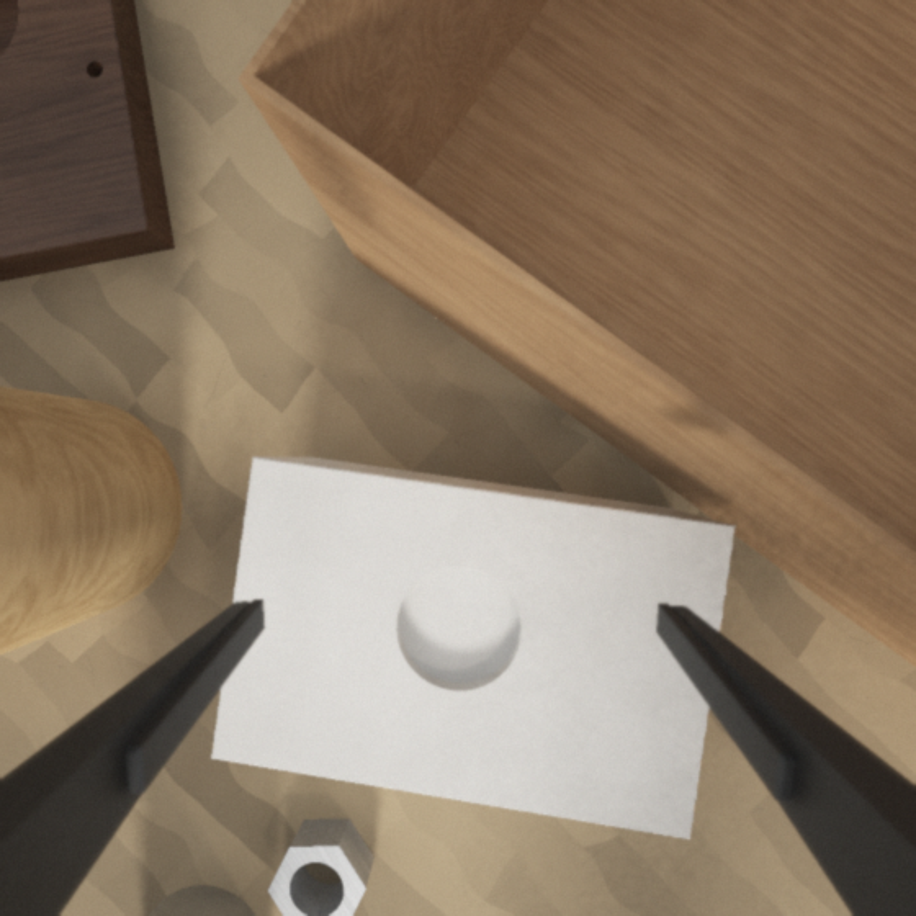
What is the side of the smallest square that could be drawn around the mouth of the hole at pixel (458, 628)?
37 mm

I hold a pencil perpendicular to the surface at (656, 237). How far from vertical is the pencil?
0 deg

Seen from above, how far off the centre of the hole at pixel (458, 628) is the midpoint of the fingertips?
20 mm

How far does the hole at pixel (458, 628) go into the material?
6 mm

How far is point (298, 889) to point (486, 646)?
136 mm

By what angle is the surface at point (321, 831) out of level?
90 deg

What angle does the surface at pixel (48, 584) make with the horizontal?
90 deg

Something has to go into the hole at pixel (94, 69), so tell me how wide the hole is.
6 mm

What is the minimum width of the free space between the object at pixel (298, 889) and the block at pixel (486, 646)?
48 mm

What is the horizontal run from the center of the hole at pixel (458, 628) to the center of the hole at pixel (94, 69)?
241 mm

